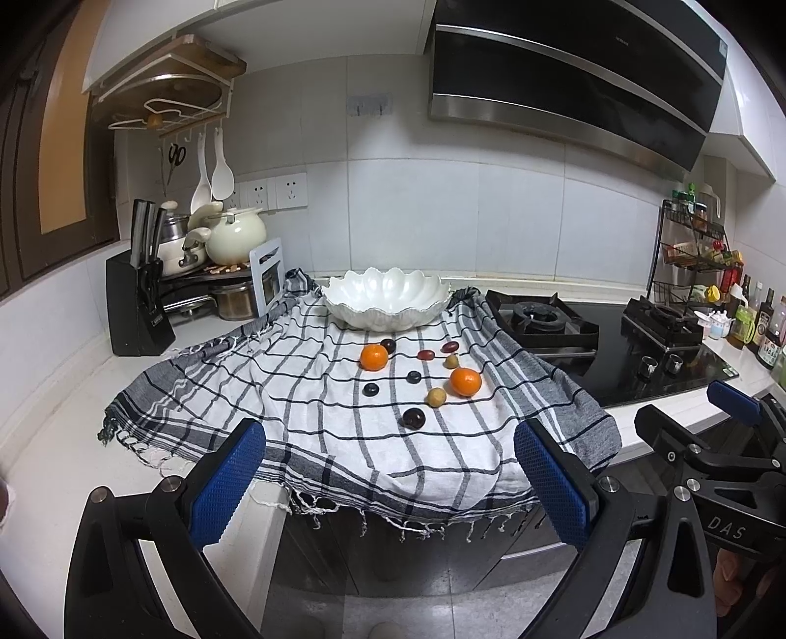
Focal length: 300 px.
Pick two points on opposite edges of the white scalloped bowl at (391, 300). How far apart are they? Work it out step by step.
Physical size ~ 26.2 cm
Edge pixels: (324, 298), (448, 301)
Apparent size = sqrt((448 - 324)**2 + (301 - 298)**2) = 124 px
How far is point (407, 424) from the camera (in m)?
0.374
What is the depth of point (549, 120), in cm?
50.1
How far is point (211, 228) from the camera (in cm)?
58.8
